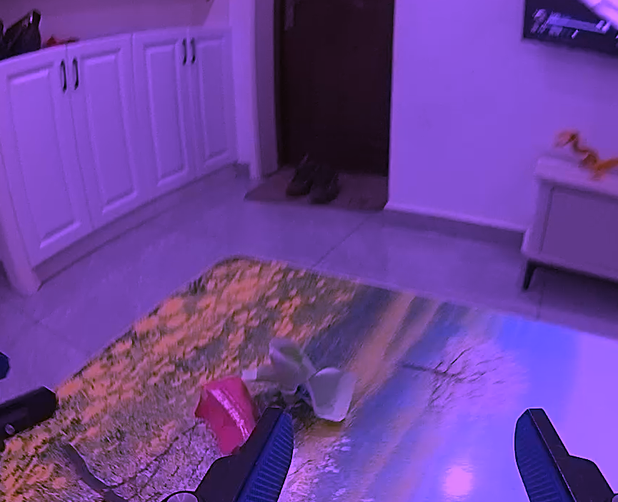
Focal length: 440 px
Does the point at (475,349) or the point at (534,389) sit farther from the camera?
Probably the point at (475,349).
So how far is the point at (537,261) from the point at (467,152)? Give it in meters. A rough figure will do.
Best guess: 0.5 m.
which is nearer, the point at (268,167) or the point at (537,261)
The point at (537,261) is closest.
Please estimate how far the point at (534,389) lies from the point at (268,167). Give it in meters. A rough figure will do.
Roughly 2.5 m.
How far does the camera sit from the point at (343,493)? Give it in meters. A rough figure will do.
Somewhere near 0.3 m.
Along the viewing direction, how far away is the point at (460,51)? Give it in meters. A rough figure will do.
Roughly 1.4 m from the viewpoint.
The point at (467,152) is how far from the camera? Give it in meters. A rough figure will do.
1.6 m or so.
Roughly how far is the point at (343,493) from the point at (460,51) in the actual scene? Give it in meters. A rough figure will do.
Roughly 1.5 m.
